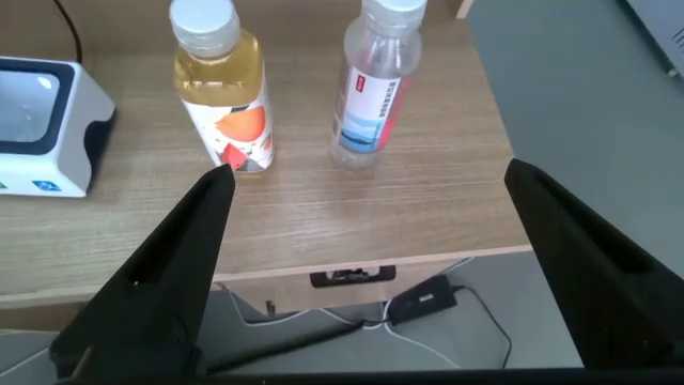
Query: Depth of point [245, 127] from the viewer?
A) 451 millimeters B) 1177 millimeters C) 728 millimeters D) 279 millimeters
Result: D
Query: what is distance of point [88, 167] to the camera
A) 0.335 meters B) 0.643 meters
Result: A
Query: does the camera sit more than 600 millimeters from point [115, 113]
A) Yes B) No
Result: B
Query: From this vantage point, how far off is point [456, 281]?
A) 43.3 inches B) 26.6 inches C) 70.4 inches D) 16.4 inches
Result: A
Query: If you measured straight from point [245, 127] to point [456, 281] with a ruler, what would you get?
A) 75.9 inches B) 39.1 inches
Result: B
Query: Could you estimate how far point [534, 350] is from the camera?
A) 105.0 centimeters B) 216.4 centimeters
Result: A
